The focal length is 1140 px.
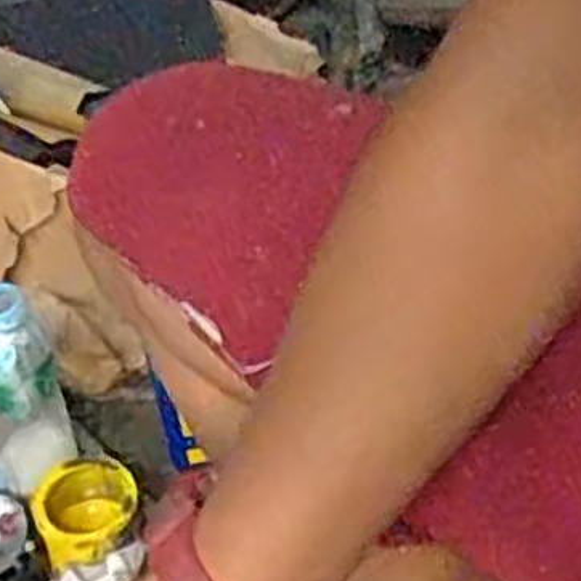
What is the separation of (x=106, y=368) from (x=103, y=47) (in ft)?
1.305

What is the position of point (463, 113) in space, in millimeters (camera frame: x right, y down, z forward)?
(55, -57, 360)

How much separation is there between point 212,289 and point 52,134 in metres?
0.505

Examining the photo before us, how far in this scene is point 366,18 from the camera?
111.9 centimetres

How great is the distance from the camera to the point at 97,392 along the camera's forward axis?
3.184 feet

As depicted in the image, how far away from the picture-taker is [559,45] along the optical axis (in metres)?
0.341

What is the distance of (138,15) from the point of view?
1.190 metres

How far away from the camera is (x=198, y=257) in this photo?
0.506m

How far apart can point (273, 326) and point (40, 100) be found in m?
0.573

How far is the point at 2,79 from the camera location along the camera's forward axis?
3.332ft

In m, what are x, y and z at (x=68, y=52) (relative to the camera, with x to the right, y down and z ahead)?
(-0.234, -0.251, 1.187)

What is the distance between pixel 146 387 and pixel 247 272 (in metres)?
0.492

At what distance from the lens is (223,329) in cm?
50.7

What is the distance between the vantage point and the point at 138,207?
50.3 cm

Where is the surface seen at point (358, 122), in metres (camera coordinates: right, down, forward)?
(0.032, -0.078, 0.526)

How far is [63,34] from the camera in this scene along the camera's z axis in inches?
46.40
